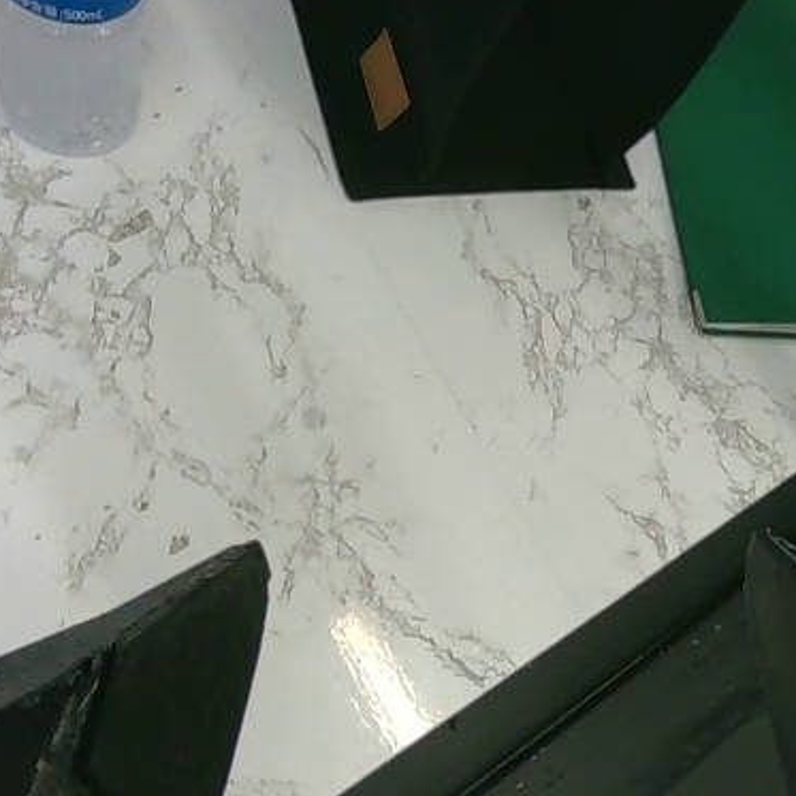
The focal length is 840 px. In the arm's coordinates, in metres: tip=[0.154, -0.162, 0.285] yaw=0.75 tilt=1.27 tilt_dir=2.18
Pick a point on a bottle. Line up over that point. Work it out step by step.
Bottle: at (60, 1)
Where the gripper would land: (266, 690)
Error right in the picture ≈ -0.124 m
Error up in the picture ≈ 0.256 m
Picture right, in the arm's axes = (cos(yaw), sin(yaw)) = (cos(0.75), sin(0.75)) = (0.732, 0.682)
Picture up, in the arm's axes = (-sin(yaw), cos(yaw)) = (-0.682, 0.732)
Move = error right × picture right + error up × picture up = -0.124 × (0.732, 0.682) + 0.256 × (-0.682, 0.732) = (-0.265, 0.103) m
New position = tip + move = (0.154, -0.162) + (-0.265, 0.103) = (-0.111, -0.059) m
Length of the move = √((-0.265)² + 0.103²) = 0.284 m
Lined up before moving (within 0.02 m)? 0.284 ≥ 0.02, so no
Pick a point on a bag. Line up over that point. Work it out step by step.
Bag: at (479, 65)
Where the gripper would land: (266, 690)
Error right in the picture ≈ 0.049 m
Error up in the picture ≈ 0.270 m
Picture right, in the arm's axes = (cos(yaw), sin(yaw)) = (cos(0.75), sin(0.75)) = (0.732, 0.682)
Picture up, in the arm's axes = (-sin(yaw), cos(yaw)) = (-0.682, 0.732)
Move = error right × picture right + error up × picture up = 0.049 × (0.732, 0.682) + 0.270 × (-0.682, 0.732) = (-0.148, 0.231) m
New position = tip + move = (0.154, -0.162) + (-0.148, 0.231) = (0.006, 0.069) m
Length of the move = √((-0.148)² + 0.231²) = 0.274 m
Lined up before moving (within 0.02 m)? 0.274 ≥ 0.02, so no
